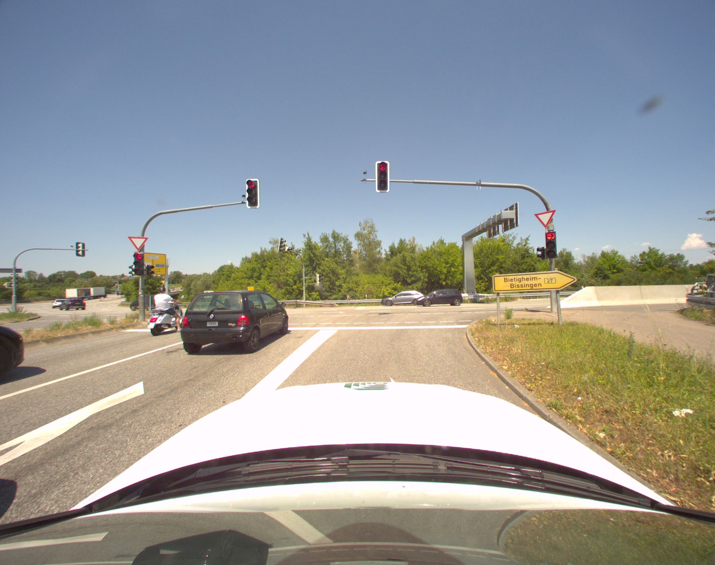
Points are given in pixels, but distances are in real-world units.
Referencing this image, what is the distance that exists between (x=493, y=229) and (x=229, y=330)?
27.4 meters

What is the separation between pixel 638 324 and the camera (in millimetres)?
7446

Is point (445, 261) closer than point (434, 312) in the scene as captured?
No

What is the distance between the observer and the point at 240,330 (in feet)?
18.5

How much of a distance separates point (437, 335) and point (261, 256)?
156 ft

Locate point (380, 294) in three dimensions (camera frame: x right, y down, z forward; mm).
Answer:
(2251, 1726, 33659)

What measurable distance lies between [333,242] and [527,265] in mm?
27173

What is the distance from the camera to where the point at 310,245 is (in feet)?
124

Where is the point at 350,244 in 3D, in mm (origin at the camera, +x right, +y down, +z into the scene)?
(-1811, -5359, 39670)

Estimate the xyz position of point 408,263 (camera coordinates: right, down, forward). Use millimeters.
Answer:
(5654, -2132, 32514)

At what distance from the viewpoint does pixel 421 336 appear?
7.50m

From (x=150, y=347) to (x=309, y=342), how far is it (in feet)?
13.2

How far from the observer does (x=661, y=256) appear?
75595 mm

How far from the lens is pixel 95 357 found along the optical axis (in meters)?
5.84

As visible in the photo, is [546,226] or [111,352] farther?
[546,226]

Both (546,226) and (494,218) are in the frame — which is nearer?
(546,226)

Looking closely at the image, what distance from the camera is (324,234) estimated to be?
42170mm

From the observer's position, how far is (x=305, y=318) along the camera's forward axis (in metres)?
13.3

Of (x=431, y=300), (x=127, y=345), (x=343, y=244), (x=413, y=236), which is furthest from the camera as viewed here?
(x=413, y=236)

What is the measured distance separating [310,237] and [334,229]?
18.4 feet

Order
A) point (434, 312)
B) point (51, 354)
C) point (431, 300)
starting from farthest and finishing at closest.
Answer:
point (431, 300)
point (434, 312)
point (51, 354)

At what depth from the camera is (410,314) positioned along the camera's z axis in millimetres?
13749

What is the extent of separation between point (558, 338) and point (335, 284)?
3172 cm
